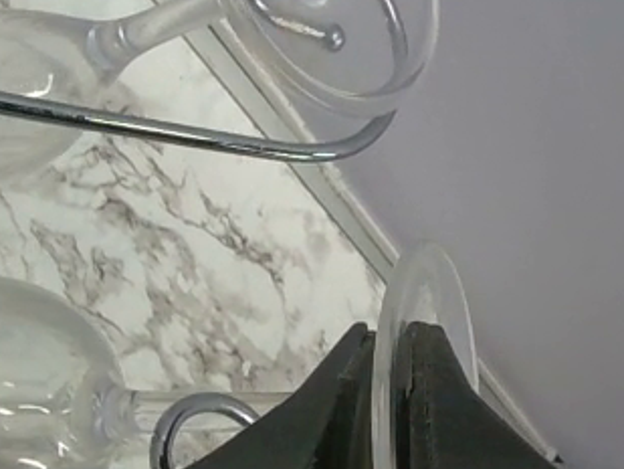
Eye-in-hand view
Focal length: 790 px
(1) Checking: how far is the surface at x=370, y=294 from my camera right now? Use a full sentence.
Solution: The depth of the surface at x=370, y=294 is 69.9 cm.
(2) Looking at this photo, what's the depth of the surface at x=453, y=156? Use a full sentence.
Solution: The surface at x=453, y=156 sits 59.7 cm from the camera.
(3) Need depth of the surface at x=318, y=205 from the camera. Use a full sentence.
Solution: The depth at the surface at x=318, y=205 is 65.0 cm.
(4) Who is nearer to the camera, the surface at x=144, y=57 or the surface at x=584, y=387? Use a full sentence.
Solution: Looking at the surface at x=144, y=57 and the surface at x=584, y=387, the camera sits closer to the surface at x=144, y=57.
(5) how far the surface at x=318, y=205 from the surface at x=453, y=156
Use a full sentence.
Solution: As the crow flies, the surface at x=318, y=205 to the surface at x=453, y=156 is 12.0 cm.
